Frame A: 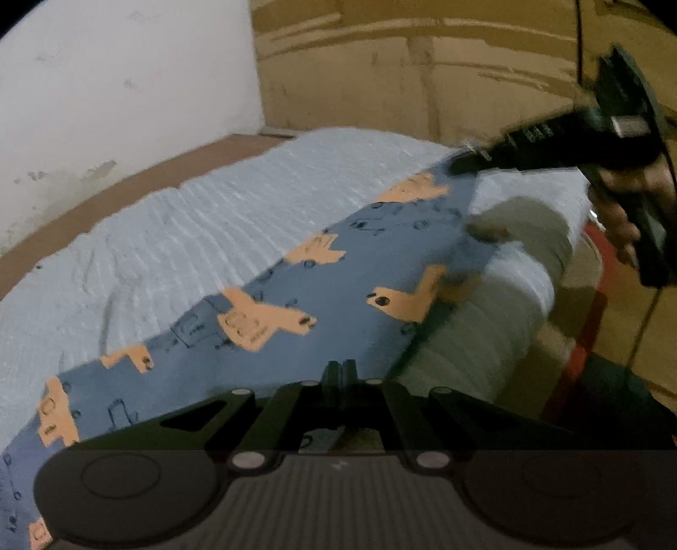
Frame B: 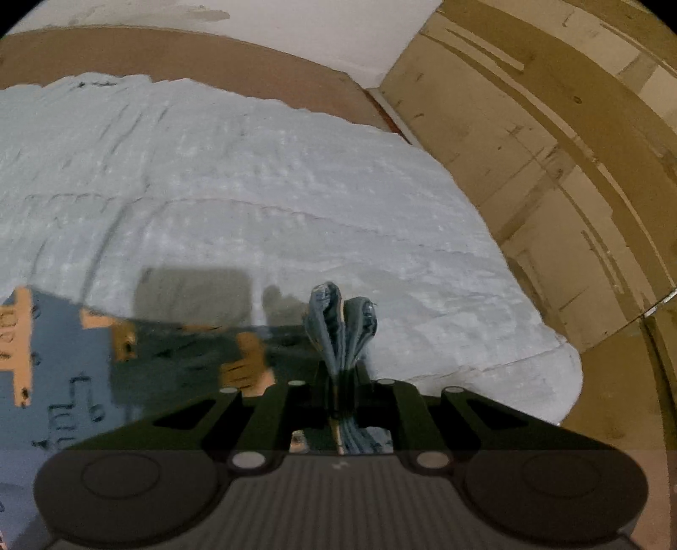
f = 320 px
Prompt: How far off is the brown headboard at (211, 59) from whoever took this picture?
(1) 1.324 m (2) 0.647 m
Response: (2)

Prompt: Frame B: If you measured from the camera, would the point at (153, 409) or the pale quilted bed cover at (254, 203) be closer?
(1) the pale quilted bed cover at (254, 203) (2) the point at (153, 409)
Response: (2)

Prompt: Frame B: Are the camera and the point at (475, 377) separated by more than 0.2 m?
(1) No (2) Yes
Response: (2)

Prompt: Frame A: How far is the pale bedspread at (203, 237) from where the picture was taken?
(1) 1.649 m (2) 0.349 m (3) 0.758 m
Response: (2)

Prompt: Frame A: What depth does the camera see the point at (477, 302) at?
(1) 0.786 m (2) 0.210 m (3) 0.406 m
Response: (2)

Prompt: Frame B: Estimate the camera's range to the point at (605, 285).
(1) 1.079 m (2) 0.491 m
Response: (2)

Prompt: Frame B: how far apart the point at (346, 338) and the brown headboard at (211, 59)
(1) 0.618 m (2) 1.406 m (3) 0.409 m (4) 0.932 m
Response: (4)

